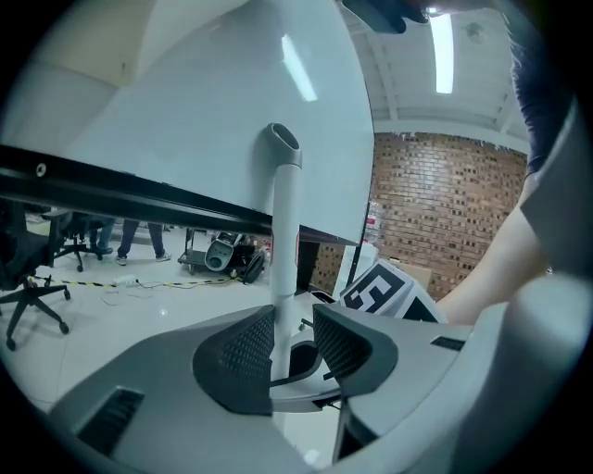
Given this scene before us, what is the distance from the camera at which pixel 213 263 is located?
1535 mm

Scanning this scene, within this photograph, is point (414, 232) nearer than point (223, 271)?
Yes

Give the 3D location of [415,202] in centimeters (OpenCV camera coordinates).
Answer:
(137.3, -33.0, 122.7)

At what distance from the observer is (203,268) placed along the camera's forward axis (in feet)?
5.602

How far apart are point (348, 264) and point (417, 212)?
3.186 ft

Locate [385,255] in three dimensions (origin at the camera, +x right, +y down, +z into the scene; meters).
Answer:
(1.055, 0.257, 1.374)

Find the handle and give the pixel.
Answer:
[285, 214]

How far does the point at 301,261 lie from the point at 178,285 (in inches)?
53.45

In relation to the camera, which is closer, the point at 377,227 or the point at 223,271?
the point at 377,227

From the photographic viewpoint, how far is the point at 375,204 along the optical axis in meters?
1.269

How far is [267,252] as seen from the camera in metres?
1.926

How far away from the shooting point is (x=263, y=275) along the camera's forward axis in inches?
72.63

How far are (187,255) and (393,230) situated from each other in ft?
7.938

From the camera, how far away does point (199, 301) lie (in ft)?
3.370

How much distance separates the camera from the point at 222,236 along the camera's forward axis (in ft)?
5.418

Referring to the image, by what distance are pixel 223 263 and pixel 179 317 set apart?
33.49 inches

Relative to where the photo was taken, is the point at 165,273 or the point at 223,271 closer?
the point at 165,273

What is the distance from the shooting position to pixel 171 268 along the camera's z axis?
1387 millimetres
